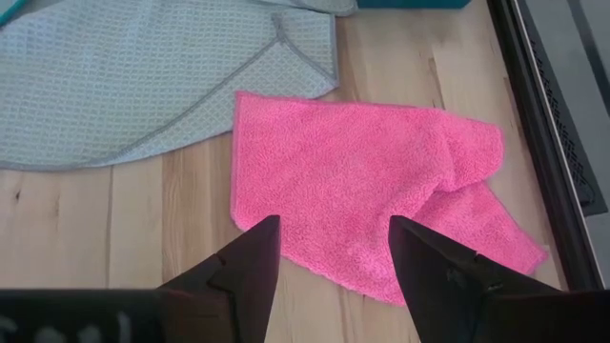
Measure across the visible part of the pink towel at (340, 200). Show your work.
True size ≈ 28.9 cm
Edge pixels: (231, 191), (509, 215)
Size in the image = √((509 - 231)² + (215 - 191)²) = 279 px
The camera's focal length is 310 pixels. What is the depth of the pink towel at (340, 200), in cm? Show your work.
Depth = focal length × true size / size in the image = 310 × 28.9 / 279 = 32.1 cm
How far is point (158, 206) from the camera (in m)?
0.285
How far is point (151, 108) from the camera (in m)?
0.303
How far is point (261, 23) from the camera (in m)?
0.343
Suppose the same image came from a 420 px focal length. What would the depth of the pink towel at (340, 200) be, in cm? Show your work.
Depth = focal length × true size / size in the image = 420 × 28.9 / 279 = 43.5 cm
